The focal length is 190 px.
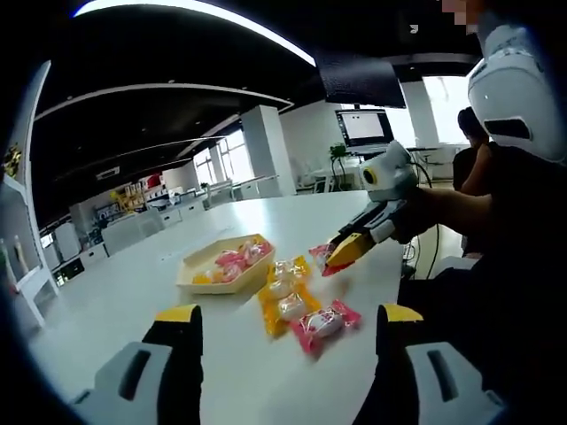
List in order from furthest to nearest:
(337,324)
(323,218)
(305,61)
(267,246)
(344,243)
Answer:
1. (305,61)
2. (323,218)
3. (267,246)
4. (344,243)
5. (337,324)

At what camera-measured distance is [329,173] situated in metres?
2.306

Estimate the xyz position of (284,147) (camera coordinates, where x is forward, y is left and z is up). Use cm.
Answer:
(450.8, 10.9, 172.5)

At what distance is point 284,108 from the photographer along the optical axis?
15.407 ft

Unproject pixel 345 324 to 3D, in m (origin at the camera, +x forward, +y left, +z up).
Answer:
(0.166, -0.060, -0.114)

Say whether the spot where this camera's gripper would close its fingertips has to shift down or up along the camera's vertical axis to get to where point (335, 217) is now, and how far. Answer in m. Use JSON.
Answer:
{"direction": "up", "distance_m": 0.046}

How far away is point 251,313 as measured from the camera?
22.5 cm

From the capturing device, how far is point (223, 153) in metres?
5.313

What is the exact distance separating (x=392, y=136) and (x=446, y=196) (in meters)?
0.870

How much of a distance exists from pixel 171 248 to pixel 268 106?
457.0 cm

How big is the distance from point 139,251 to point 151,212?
421 mm

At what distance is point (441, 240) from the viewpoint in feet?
4.504

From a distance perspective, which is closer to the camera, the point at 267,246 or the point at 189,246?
the point at 267,246

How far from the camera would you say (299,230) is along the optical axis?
49.1 centimetres

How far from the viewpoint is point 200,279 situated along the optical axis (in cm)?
27.7

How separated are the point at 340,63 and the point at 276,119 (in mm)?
4060

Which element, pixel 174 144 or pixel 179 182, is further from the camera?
pixel 179 182

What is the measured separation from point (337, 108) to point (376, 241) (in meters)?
4.994

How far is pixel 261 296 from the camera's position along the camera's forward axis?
23.2 centimetres

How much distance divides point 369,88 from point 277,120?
13.385 ft

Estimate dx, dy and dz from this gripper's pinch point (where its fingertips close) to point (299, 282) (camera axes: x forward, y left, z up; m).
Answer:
(0.122, -0.017, -0.041)

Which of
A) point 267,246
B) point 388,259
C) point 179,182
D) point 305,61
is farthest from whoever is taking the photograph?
point 179,182

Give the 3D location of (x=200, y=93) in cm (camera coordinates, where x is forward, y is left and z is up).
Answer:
(263.7, 164.3, 227.2)

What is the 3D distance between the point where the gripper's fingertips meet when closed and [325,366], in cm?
9.7

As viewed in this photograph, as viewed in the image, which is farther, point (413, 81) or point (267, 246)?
point (413, 81)

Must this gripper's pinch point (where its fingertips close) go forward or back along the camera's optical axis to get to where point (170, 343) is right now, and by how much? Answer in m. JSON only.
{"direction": "back", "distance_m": 0.070}

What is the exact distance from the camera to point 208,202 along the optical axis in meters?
2.694
